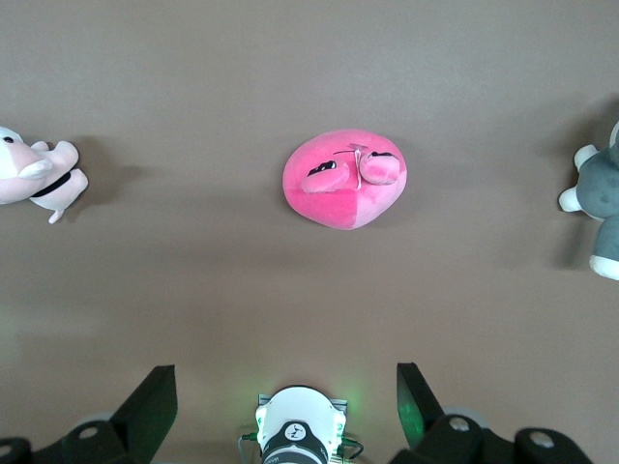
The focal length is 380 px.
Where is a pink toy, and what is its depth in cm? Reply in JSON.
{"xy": [344, 176], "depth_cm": 47.4}
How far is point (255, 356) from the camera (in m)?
0.766
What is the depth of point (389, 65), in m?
0.600
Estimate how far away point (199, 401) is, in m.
0.808
